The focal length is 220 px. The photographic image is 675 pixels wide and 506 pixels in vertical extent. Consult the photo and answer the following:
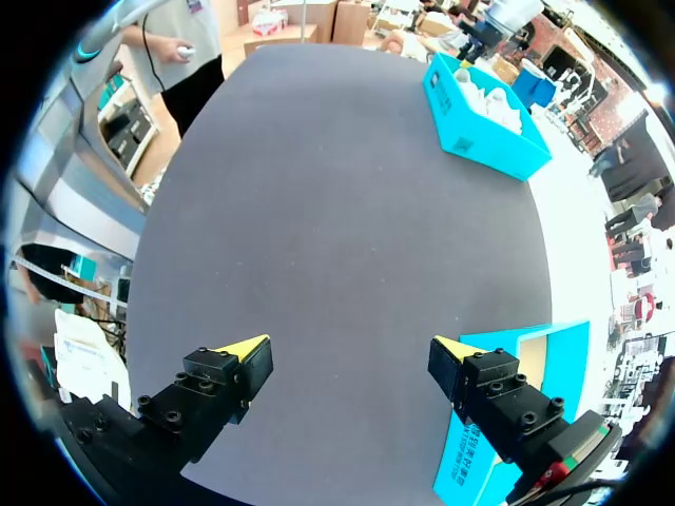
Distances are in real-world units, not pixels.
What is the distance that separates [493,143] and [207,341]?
69.3 centimetres

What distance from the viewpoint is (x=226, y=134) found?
0.39 meters

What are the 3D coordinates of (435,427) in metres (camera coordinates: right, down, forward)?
(0.149, 0.302, 0.294)

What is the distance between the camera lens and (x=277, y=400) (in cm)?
27.9

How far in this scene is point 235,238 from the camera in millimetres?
335

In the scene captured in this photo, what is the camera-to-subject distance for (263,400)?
0.28 metres

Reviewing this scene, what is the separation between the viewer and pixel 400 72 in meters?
0.55

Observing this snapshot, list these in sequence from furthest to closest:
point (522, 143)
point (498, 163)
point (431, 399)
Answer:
point (498, 163) > point (522, 143) > point (431, 399)

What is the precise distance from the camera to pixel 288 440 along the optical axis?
0.854 feet

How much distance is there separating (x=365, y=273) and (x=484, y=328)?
25.5cm

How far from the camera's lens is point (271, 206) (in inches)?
14.11

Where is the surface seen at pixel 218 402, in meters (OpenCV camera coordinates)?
(-0.046, 0.049, 0.054)

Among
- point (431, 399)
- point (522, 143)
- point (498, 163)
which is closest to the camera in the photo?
point (431, 399)

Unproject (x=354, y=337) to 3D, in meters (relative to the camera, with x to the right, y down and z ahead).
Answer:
(0.004, 0.119, 0.322)

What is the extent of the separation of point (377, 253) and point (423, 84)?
0.63 m

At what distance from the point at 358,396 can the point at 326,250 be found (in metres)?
0.24

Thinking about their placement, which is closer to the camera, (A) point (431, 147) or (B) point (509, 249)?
(B) point (509, 249)

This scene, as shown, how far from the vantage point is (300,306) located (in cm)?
32.3

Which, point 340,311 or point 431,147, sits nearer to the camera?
point 340,311

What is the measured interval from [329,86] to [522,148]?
20.64 inches

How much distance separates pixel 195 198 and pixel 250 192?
0.396 feet

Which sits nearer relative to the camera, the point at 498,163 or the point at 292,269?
the point at 292,269

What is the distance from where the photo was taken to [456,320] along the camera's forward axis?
1.149 feet
